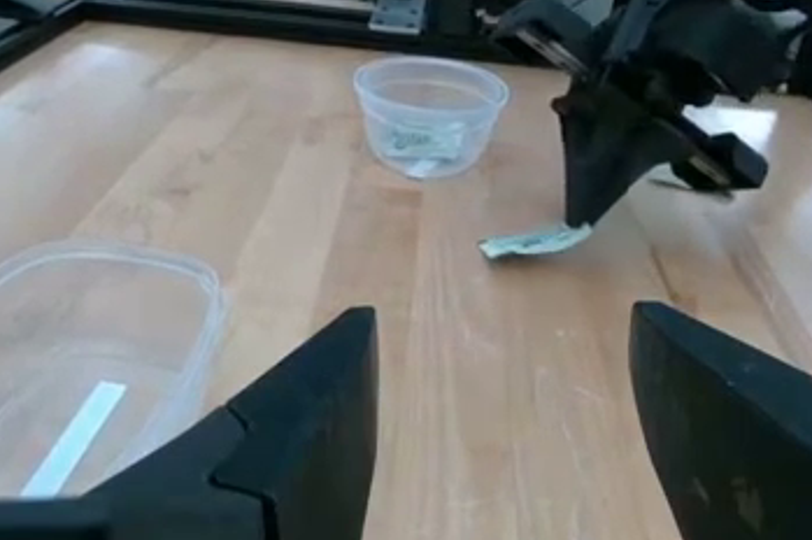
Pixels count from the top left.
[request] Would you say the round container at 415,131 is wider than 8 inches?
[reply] No
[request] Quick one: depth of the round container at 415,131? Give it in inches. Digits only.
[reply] 19.7
